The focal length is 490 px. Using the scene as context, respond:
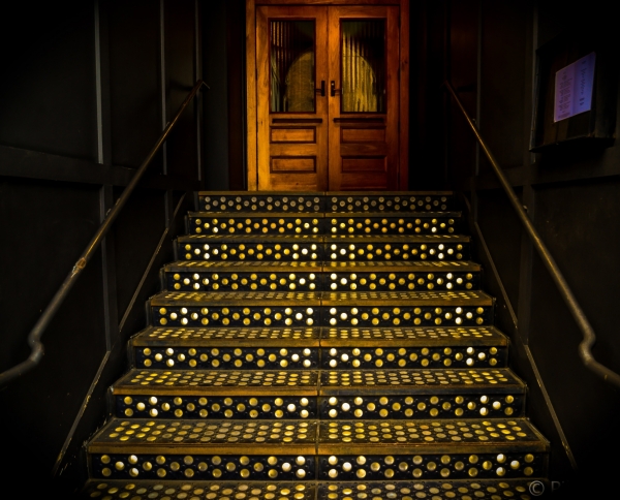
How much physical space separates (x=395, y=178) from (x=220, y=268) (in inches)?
118

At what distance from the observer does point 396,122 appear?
5.50 m

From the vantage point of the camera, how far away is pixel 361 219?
144 inches

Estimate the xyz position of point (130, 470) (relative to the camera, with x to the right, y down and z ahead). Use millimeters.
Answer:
(-793, 976, 2168)

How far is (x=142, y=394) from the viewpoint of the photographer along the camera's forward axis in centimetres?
241

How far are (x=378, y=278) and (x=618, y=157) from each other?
1.63m

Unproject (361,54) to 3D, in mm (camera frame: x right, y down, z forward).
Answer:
(572, -2189, 5480)

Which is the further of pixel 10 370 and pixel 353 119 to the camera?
pixel 353 119

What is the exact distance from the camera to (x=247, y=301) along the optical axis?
2.89 meters

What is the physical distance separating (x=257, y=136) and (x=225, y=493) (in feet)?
13.6

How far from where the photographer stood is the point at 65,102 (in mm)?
2121

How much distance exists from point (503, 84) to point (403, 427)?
6.76ft

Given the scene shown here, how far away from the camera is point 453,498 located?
201cm

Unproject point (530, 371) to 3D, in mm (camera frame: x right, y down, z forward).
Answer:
(1079, 594, 2398)

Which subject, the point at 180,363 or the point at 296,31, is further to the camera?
the point at 296,31

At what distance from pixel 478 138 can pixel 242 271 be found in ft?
5.54

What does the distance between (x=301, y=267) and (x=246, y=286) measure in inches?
14.8

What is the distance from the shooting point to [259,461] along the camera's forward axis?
214cm

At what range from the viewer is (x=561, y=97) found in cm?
202

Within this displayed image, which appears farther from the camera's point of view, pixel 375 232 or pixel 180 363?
pixel 375 232

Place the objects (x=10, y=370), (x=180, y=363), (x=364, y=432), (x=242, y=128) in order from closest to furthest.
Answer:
(x=10, y=370) < (x=364, y=432) < (x=180, y=363) < (x=242, y=128)

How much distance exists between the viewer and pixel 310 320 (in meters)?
2.89

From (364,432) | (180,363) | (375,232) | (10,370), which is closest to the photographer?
(10,370)
